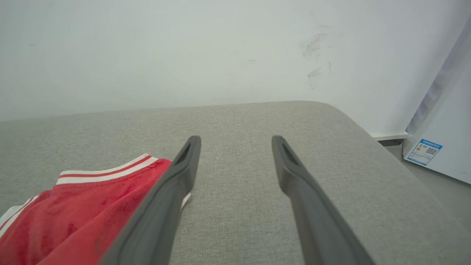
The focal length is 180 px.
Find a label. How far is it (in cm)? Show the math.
Position in the image: (427, 148)
Edges: (416, 162), (432, 142)
Span in pixels = √((432 − 416)² + (162 − 142)²) = 26 px
Physical span ≈ 10.2 cm
Distance from the camera = focal length × physical span / span in pixels = 180 × 10.2 / 26 = 70.6 cm
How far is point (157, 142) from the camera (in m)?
0.324
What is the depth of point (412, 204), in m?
0.230
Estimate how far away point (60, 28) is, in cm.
47.1
